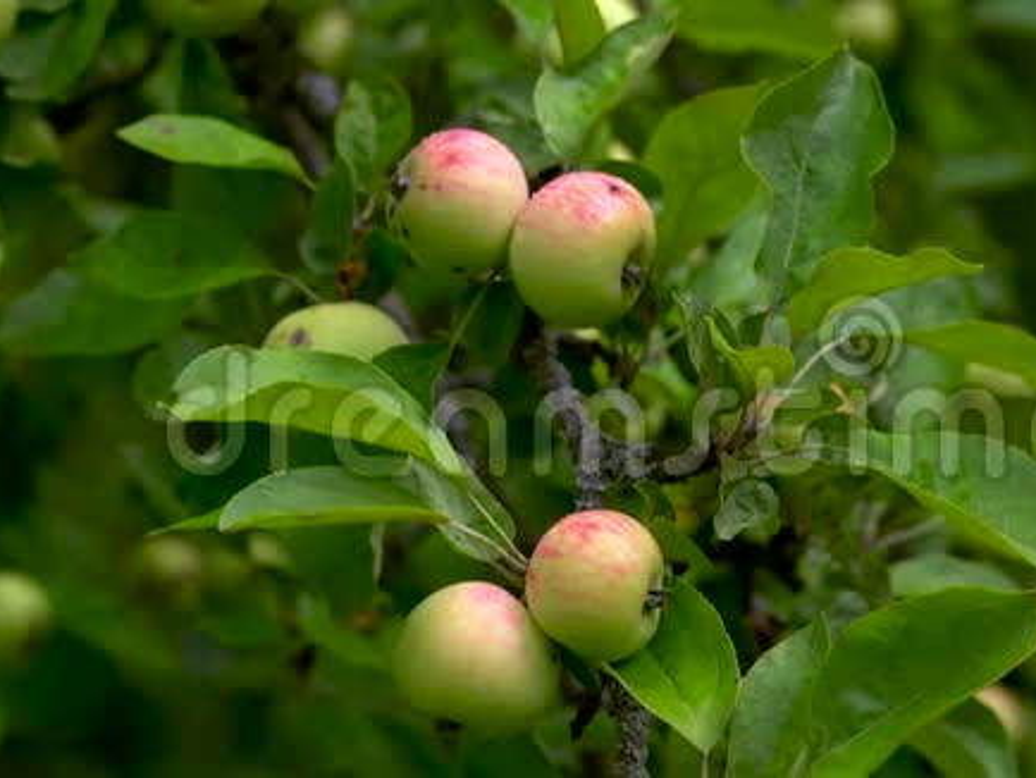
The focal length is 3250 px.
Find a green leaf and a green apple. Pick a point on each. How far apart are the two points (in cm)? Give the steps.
Green leaf: at (311, 399), depth ≈ 89.6 cm
Green apple: at (476, 659), depth ≈ 89.4 cm
Offset across the image ≈ 8.5 cm
Depth offset = 89.6 − 89.4 = 0.2 cm
Total distance = √(offset across the image² + depth offset²) = √(8.5² + 0.2²) = 8.5 cm
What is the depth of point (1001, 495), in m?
0.945
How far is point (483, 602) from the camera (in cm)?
90.1
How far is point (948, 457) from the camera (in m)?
0.954
